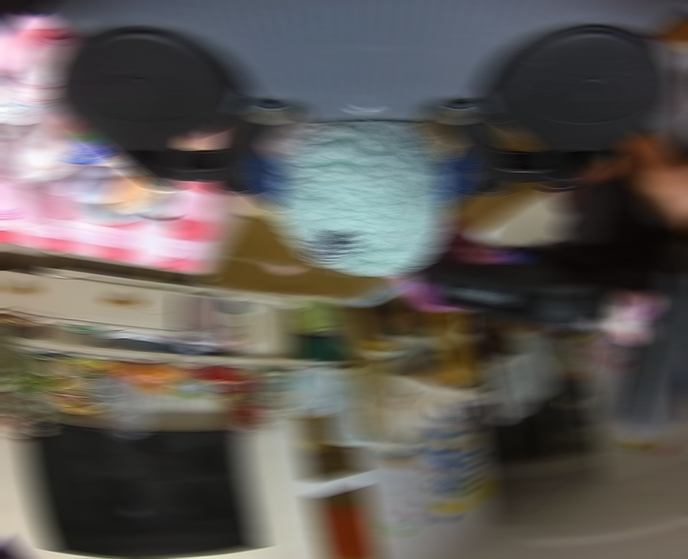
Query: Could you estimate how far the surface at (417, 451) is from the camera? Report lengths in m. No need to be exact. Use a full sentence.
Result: Along the camera's viewing axis, the surface at (417, 451) is 2.2 m out.
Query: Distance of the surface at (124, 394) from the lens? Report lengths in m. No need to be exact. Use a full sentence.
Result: Relative to the camera, the surface at (124, 394) sits at a depth of 1.0 m.
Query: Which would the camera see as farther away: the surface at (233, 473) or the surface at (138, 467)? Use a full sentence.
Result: Measured from the camera, the farther of the surface at (233, 473) and the surface at (138, 467) is the surface at (233, 473).
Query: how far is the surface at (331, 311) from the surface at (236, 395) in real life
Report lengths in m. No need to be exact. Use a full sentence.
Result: Between the surface at (236, 395) and the surface at (331, 311), the distance is 0.8 m.
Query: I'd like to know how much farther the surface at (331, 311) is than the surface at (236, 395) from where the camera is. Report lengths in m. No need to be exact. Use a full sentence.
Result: How much farther the surface at (331, 311) is than the surface at (236, 395) from the camera: 0.5 m.
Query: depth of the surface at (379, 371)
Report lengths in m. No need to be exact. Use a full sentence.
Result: The surface at (379, 371) has a depth from the camera of 1.6 m.
